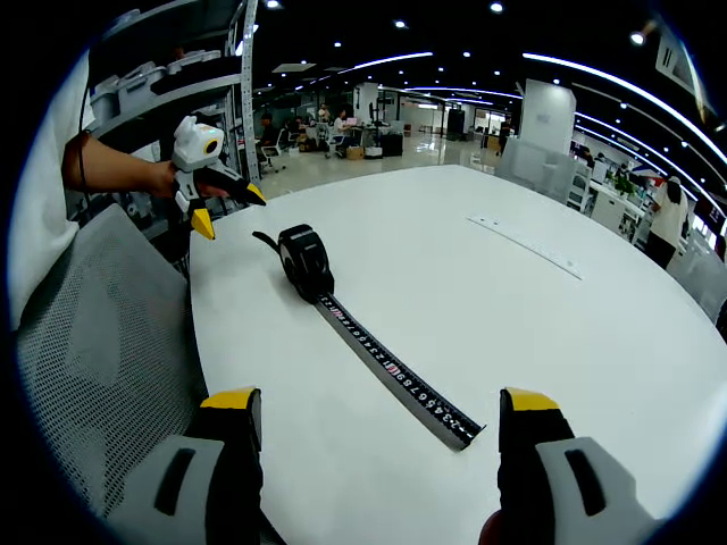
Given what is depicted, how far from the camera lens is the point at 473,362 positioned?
0.784 ft

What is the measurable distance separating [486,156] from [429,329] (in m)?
5.743

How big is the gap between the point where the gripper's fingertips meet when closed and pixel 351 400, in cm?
10.1

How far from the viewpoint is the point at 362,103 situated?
16.025 ft

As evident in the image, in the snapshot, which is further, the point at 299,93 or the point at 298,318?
the point at 299,93

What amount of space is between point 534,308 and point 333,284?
0.966 feet

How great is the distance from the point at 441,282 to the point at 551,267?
26.0cm

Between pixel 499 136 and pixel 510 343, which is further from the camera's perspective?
pixel 499 136

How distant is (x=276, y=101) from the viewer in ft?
15.317

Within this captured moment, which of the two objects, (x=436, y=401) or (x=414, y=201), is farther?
(x=414, y=201)

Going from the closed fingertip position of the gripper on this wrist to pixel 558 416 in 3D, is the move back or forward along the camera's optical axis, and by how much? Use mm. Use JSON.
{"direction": "back", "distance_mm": 58}

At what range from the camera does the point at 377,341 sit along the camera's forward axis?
25.1cm

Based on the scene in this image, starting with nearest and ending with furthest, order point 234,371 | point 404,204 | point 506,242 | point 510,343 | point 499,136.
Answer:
point 234,371 → point 510,343 → point 506,242 → point 404,204 → point 499,136

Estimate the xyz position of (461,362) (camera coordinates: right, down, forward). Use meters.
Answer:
(0.096, 0.091, 0.240)

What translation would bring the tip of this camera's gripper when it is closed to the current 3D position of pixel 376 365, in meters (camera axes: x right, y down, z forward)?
(-0.001, 0.023, 0.105)

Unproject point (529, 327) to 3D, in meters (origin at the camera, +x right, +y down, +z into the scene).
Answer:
(0.211, 0.065, 0.274)

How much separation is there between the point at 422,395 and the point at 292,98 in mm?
7032

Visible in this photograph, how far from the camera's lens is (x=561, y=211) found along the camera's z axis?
0.680 metres

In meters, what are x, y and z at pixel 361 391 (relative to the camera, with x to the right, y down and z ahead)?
(-0.012, 0.108, 0.216)

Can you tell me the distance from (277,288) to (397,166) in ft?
13.381

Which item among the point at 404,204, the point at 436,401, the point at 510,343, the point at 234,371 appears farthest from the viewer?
the point at 404,204

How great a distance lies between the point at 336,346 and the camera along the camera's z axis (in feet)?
0.843

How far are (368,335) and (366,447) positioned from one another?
0.121 m

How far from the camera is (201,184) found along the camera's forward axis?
0.303m

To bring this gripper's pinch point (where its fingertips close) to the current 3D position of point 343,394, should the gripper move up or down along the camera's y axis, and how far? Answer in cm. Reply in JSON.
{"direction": "down", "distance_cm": 4.9}

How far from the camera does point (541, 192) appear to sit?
3.194 feet

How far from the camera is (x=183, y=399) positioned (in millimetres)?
178
